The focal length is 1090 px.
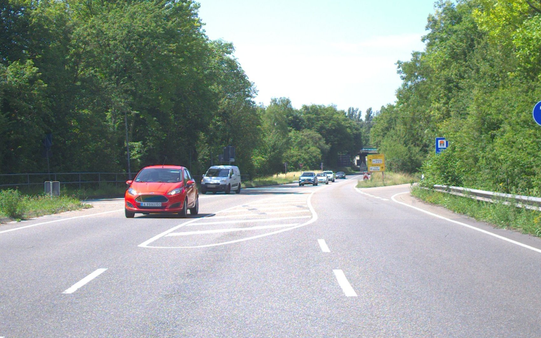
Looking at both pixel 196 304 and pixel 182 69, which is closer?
pixel 196 304

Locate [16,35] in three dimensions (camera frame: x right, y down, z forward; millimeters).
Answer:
(-13289, -6955, 56767)

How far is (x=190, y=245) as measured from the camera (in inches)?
753

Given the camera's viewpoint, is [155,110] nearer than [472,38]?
No

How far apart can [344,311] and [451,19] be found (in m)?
53.4

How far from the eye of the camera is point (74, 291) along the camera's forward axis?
12388mm

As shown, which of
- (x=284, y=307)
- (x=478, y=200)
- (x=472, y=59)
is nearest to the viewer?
(x=284, y=307)

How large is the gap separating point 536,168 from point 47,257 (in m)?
17.8

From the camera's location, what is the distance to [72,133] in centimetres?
5982

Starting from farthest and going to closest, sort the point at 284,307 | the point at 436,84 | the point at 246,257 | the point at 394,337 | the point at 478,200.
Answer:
1. the point at 436,84
2. the point at 478,200
3. the point at 246,257
4. the point at 284,307
5. the point at 394,337

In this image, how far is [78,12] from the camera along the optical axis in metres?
65.0

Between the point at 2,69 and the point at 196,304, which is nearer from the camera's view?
the point at 196,304

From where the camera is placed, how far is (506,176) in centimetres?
3363

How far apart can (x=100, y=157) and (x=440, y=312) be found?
54529 millimetres

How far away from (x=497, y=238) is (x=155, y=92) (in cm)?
4657

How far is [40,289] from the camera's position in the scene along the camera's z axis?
41.0 ft

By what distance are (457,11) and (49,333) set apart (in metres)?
49.4

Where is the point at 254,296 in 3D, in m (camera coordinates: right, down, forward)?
(-0.18, 1.40, 12.01)

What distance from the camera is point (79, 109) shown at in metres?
61.8

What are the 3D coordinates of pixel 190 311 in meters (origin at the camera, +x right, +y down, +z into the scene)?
(-0.80, 1.41, 10.82)

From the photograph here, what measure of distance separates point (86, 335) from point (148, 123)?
6743 centimetres

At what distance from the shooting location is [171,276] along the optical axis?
1406 cm

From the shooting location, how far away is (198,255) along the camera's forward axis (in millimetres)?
17156
